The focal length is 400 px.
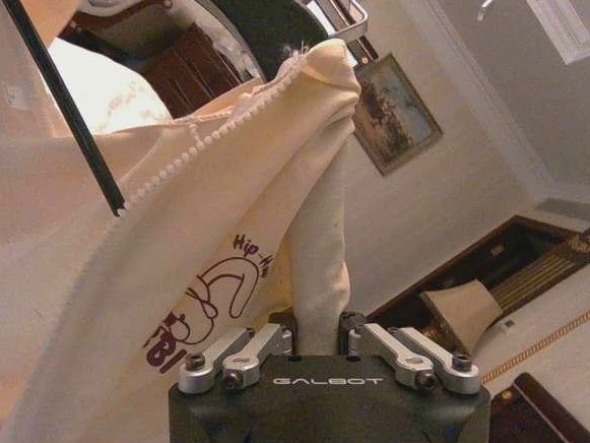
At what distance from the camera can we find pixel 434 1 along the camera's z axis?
3239 millimetres

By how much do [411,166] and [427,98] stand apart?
0.58m

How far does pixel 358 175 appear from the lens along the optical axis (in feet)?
11.54

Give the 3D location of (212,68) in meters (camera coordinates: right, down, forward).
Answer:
(-0.603, -1.119, 2.921)

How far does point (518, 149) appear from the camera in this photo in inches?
135.18

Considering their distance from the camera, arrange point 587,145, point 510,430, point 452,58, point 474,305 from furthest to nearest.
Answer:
1. point 452,58
2. point 587,145
3. point 474,305
4. point 510,430

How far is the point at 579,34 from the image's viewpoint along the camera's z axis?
7.507ft

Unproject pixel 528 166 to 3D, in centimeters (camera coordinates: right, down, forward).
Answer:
(203.6, -48.3, 345.5)

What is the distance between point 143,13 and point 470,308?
2.79 metres

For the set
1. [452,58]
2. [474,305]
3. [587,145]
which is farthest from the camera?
[452,58]

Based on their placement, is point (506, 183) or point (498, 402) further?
point (506, 183)

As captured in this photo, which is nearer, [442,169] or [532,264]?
[532,264]

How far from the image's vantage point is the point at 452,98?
338.6 cm

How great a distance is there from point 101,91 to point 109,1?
2058mm

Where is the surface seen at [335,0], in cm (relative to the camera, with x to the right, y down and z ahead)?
(32.6, -178.3, 322.1)

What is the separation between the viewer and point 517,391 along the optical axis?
178.3 centimetres

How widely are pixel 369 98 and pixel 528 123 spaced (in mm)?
1295

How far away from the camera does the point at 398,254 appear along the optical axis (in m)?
3.62

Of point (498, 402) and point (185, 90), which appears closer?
point (498, 402)

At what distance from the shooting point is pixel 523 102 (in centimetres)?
306.5

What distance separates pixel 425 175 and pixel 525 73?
1057 millimetres

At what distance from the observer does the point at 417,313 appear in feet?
11.38

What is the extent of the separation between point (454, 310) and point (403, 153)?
1.67m
